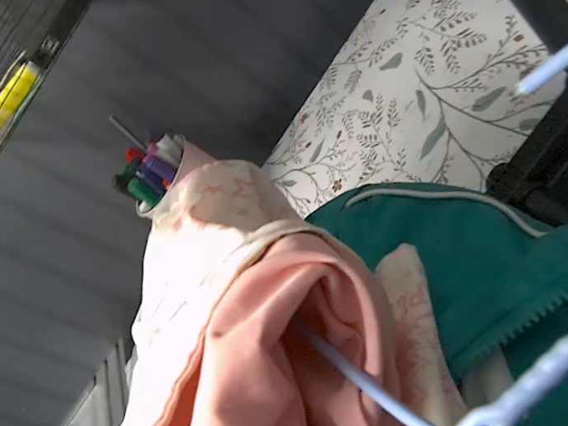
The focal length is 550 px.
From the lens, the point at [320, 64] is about 714 millimeters away.
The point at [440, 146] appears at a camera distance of 462 millimeters.
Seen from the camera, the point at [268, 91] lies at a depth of 710 millimeters.
